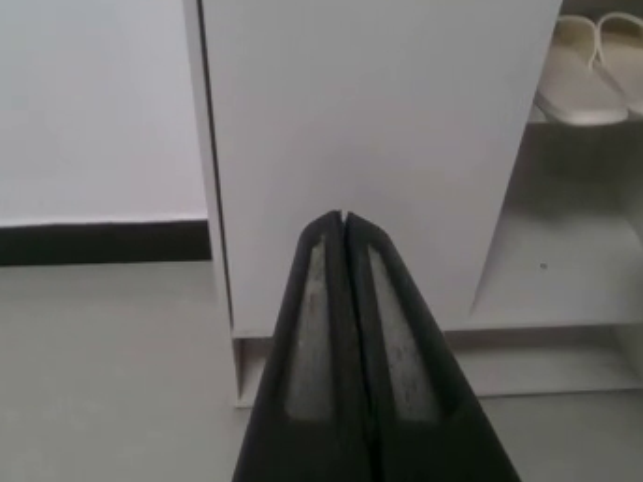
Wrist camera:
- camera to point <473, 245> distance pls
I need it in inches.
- Roughly 22.3 inches.
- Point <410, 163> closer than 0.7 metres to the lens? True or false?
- True.
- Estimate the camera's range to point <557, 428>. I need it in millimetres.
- Roughly 725 millimetres.
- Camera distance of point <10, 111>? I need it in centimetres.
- Roughly 72.0 centimetres.
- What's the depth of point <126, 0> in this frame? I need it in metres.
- Roughly 0.655 metres.
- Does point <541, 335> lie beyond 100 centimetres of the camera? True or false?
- False.
